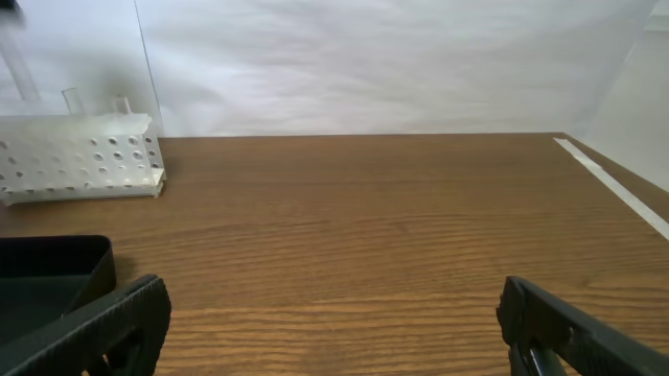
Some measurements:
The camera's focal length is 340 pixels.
axial distance tip to the rack at (x=85, y=157):
10.6 inches
axial distance tip to the tray at (x=52, y=265):
5.4 inches
sideways alignment to the rack at (x=85, y=157):
left: 12.4 inches
the tray at (x=52, y=265) lateral side:
left
